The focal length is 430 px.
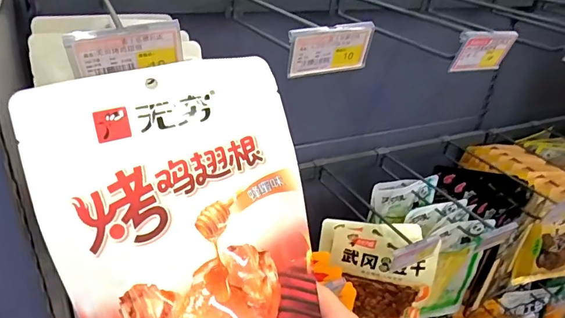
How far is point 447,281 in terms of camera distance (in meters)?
0.827

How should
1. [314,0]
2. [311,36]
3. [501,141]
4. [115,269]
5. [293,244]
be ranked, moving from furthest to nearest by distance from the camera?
[501,141]
[314,0]
[311,36]
[293,244]
[115,269]

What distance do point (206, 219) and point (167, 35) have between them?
0.142 m

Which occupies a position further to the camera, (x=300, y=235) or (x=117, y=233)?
(x=300, y=235)

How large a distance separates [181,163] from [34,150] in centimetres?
8.6

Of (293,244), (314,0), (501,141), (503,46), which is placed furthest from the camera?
(501,141)

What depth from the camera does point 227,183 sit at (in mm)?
283

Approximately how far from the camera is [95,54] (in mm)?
309

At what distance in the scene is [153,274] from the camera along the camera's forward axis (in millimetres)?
263

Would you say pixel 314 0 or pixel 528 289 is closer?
pixel 314 0

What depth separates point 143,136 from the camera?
26.9 cm

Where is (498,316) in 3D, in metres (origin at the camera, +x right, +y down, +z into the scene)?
(0.506, 0.369, 1.013)

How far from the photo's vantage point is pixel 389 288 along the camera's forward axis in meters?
0.713

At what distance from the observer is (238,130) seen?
0.944ft

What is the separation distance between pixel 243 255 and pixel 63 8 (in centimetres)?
42.1

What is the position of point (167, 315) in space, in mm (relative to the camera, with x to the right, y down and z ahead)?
(-70, 95, 263)

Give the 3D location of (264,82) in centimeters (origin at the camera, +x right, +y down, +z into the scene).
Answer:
(-1.3, -5.3, 30.1)

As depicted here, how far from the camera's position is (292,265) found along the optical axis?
304 millimetres

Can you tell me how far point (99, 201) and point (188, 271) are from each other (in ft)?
0.225

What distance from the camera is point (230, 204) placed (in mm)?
282

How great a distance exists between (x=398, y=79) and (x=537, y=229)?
0.428 meters

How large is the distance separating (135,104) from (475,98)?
0.829 metres

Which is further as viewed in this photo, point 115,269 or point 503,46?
point 503,46
